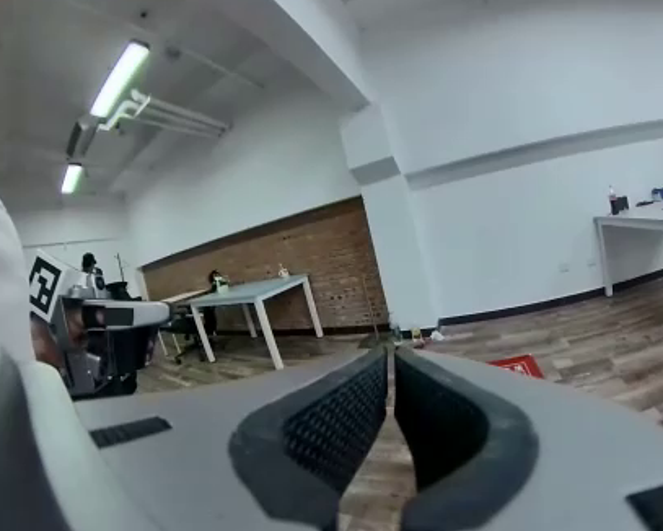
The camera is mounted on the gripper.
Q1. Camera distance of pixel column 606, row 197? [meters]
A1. 1.226

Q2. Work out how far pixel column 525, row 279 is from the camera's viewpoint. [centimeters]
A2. 174.4

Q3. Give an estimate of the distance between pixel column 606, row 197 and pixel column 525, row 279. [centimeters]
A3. 106.8

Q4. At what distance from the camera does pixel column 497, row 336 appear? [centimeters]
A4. 167.0

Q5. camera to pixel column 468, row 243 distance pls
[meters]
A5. 1.934

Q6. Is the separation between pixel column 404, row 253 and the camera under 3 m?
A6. yes

